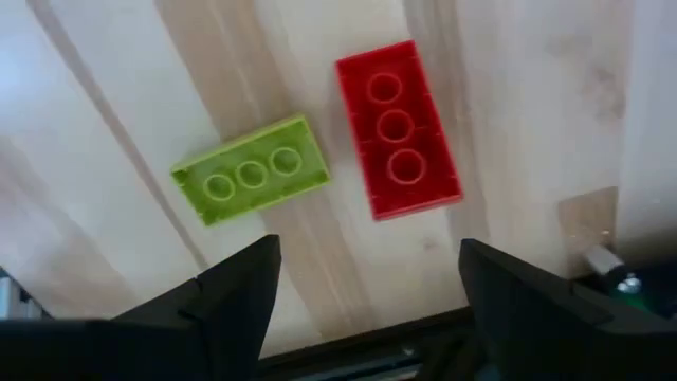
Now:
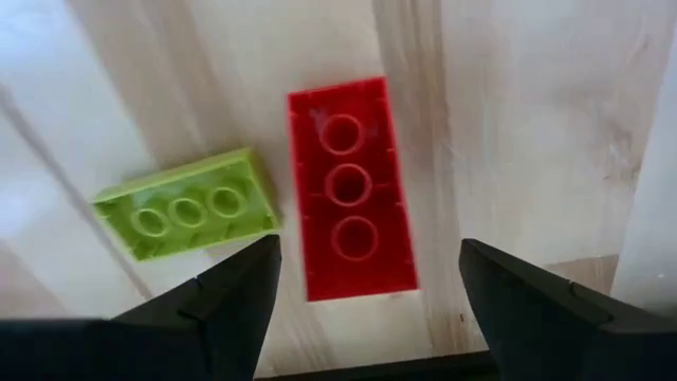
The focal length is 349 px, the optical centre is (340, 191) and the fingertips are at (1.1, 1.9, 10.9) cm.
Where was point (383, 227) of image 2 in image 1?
[427, 155]
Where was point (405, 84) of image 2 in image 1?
[428, 47]
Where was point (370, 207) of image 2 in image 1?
[415, 142]
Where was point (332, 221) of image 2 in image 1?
[386, 155]
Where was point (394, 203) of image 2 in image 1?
[434, 135]
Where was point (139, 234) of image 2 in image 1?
[208, 200]
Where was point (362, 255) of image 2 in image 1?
[414, 178]
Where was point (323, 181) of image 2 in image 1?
[374, 125]
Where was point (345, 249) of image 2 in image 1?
[399, 175]
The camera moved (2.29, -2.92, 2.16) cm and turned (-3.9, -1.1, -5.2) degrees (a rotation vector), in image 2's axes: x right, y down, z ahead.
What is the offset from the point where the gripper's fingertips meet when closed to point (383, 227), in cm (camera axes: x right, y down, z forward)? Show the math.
Match in image 1: (427, 155)
Lens distortion: small
Corrected for the turn = (427, 155) rotated by (3.9, 1.1, 5.2) degrees = (439, 139)
Shift in y = 139 - 227 = -88 px
Pixels from centre = 139 - 191 = -52 px
Depth = (focal length * move down - pixels from centre * move ahead) / shift = (349 * (-2.92) - (-52) * 2.16) / (-88) = (-1019.08 - (-112.32)) / (-88) = -906.76 / (-88) = 10.3 cm
Right of the camera = (x - centre x) * depth / focal length = (383 - 340) * 10.3 / 349 = 1.3 cm
Down from the camera = (y - centre y) * depth / focal length = (227 - 191) * 10.3 / 349 = 1.1 cm
From the fingertips = (right, down, depth) - fingertips = (1.3, 1.1, 10.3) - (1.1, 1.9, 10.9) = (0.2, -0.8, -0.6) cm
Between the fingers? yes
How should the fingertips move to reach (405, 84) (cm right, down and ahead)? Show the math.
Match in image 1: (428, 47)
Lens distortion: small
Corrected for the turn = (428, 47) rotated by (3.9, 1.1, 5.2) degrees = (452, 27)
Shift in y = 27 - 84 = -57 px
Pixels from centre = 27 - 191 = -164 px
Depth = (focal length * move down - pixels from centre * move ahead) / shift = (349 * (-2.92) - (-164) * 2.16) / (-57) = (-1019.08 - (-354.24)) / (-57) = -664.84 / (-57) = 11.7 cm
Right of the camera = (x - centre x) * depth / focal length = (405 - 340) * 11.7 / 349 = 2.2 cm
Down from the camera = (y - centre y) * depth / focal length = (84 - 191) * 11.7 / 349 = -3.6 cm
From the fingertips = (right, down, depth) - fingertips = (2.2, -3.6, 11.7) - (1.1, 1.9, 10.9) = (1.1, -5.5, 0.8) cm
Between the fingers? no
